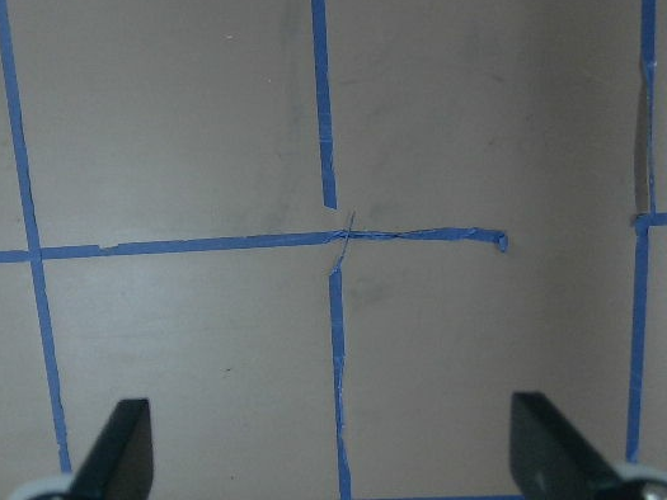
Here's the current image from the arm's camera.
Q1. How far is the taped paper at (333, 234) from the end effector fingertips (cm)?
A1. about 30.8 cm

